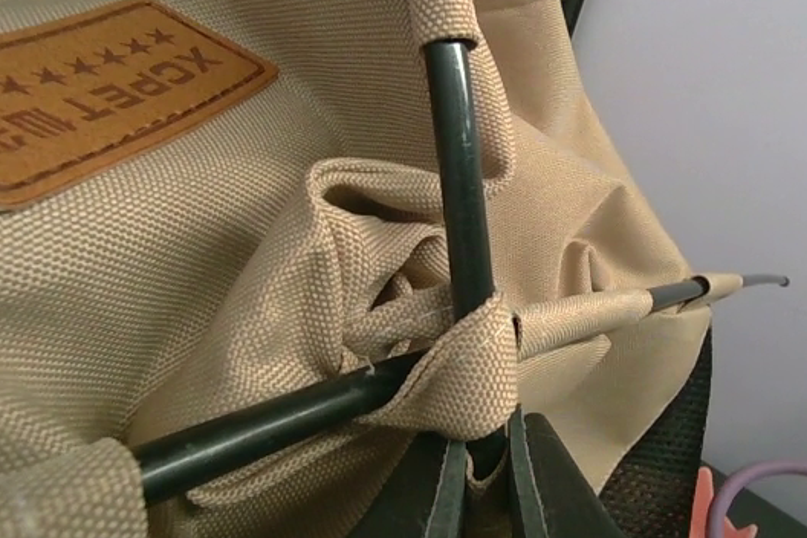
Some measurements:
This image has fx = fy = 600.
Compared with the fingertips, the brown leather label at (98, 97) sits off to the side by 68 mm to the left.
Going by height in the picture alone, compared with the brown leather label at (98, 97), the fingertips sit lower.
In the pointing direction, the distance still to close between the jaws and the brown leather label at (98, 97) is 30 mm.
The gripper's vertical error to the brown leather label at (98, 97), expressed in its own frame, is 49 mm up.
